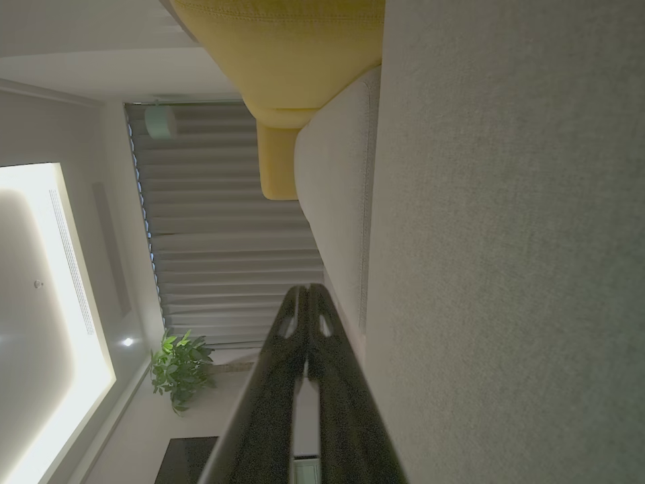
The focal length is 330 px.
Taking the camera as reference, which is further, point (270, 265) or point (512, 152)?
point (270, 265)

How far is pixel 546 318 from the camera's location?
0.145 meters

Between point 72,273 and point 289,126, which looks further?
point 72,273

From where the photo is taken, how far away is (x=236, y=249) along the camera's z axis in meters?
3.975

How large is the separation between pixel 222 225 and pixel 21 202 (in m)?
1.909

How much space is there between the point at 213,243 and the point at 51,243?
1.648 m

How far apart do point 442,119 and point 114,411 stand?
4063mm

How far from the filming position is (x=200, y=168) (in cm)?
370.7

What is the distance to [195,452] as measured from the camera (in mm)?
2654

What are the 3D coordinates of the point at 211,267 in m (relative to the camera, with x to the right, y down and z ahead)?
(-1.363, 0.320, 3.999)

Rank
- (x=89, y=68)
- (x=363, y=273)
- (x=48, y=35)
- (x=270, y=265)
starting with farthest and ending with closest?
(x=270, y=265)
(x=89, y=68)
(x=48, y=35)
(x=363, y=273)

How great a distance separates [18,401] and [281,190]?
2.474m

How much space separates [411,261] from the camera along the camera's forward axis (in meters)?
0.274

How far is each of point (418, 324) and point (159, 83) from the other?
285.6 centimetres

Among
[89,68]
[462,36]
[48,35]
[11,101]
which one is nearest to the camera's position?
[462,36]

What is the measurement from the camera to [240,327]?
4.250 metres

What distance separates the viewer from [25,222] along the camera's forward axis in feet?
7.447

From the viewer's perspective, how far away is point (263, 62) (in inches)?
26.98

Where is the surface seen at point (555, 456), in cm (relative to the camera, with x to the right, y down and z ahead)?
(10.2, 9.4, 13.9)

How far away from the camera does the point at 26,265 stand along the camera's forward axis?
2252mm

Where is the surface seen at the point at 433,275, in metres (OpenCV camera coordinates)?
(0.078, 0.024, 0.237)

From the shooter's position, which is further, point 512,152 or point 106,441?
point 106,441

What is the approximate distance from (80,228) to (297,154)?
2243 millimetres
